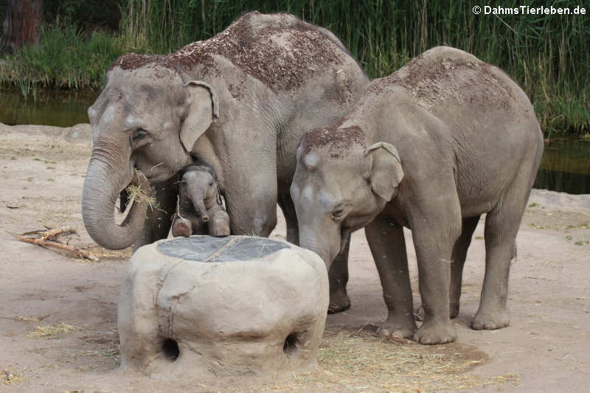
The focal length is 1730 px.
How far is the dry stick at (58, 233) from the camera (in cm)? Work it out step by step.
Edge pixels: (41, 236), (75, 228)
True span ≈ 28.6 cm
Apparent span = √((75 − 41)² + (236 − 228)²) = 35 px
Depth = focal length × true span ÷ apparent span = 1730 × 28.6 ÷ 35 = 1413.7 cm
